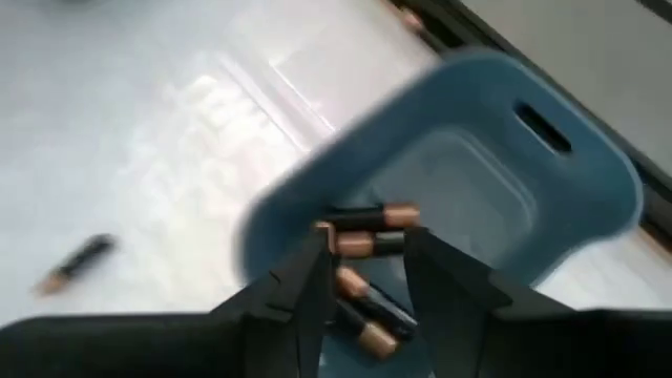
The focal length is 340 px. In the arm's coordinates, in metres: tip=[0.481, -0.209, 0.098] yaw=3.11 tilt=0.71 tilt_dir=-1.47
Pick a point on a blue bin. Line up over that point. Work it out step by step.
Blue bin: at (494, 180)
Going straight down, the gripper lands at: (371, 270)
Error right in the image ≈ 0.070 m
Error up in the image ≈ 0.050 m
Image right, in the arm's axes = (cos(yaw), sin(yaw)) = (cos(3.11), sin(3.11)) = (-1.000, 0.032)
Image up, in the arm's axes = (-sin(yaw), cos(yaw)) = (-0.032, -1.000)
Move = error right · image right + error up · image up = 0.070 · (-1.000, 0.032) + 0.050 · (-0.032, -1.000) = (-0.072, -0.048) m
Target = tip + move = (0.481, -0.209) + (-0.072, -0.048) = (0.409, -0.257) m
Distance to move = √((-0.072)² + (-0.048)²) = 0.087 m
Already lined up (within 0.02 m)? 0.087 ≥ 0.02, so no
